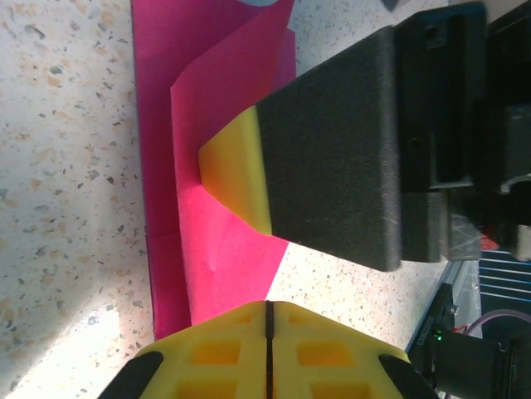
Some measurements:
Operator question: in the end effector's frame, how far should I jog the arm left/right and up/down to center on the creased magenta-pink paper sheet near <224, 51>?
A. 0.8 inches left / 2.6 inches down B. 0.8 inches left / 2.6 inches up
B. 0.8 inches left / 2.6 inches up
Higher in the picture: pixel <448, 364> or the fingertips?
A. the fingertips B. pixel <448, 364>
A. the fingertips
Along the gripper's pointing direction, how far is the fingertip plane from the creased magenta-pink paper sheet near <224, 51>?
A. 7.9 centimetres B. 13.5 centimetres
A. 7.9 centimetres
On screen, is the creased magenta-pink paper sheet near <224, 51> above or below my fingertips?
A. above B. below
A. above
